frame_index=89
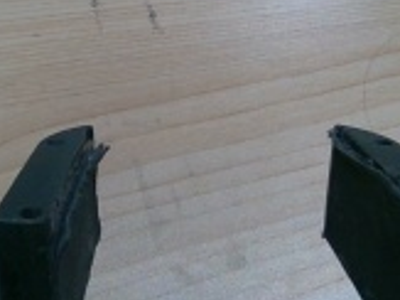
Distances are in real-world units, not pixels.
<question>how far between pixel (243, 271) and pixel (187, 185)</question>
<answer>1.2 in</answer>
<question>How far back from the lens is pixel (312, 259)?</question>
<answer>6.3 in</answer>
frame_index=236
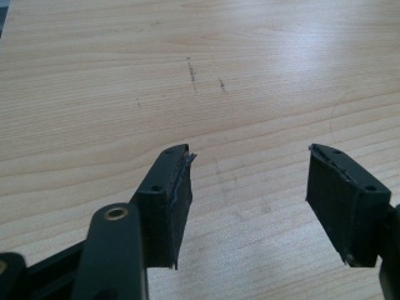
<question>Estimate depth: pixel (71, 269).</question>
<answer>2.7 in</answer>
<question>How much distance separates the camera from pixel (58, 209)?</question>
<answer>6.2 in</answer>
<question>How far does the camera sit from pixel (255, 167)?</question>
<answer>6.6 in</answer>
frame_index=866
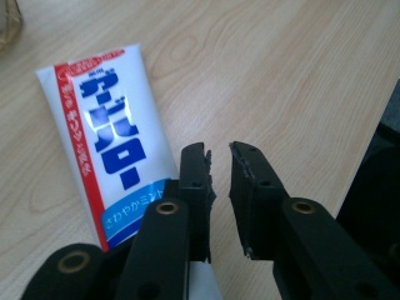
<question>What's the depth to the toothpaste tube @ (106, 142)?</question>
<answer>4.6 in</answer>
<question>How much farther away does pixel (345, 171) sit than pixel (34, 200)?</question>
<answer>1.2 in</answer>
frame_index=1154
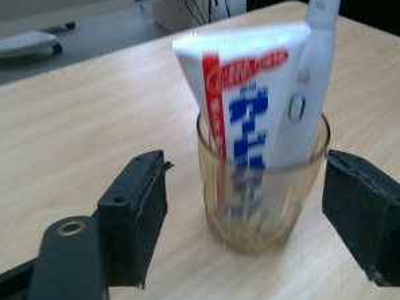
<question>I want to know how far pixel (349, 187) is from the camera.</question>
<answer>3.2 in</answer>
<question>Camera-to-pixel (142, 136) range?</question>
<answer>12.5 in</answer>
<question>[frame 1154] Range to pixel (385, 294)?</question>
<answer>7.5 in</answer>
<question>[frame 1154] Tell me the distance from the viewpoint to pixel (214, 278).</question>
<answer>8.1 in</answer>
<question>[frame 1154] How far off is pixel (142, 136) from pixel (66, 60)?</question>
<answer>60.0 in</answer>
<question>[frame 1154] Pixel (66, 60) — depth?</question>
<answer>63.5 in</answer>
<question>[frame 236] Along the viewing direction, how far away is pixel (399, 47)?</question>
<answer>9.1 in</answer>
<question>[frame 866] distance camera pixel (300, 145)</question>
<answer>6.4 in</answer>
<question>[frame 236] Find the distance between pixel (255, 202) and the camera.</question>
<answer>6.1 in</answer>
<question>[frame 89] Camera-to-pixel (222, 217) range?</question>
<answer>6.4 in</answer>
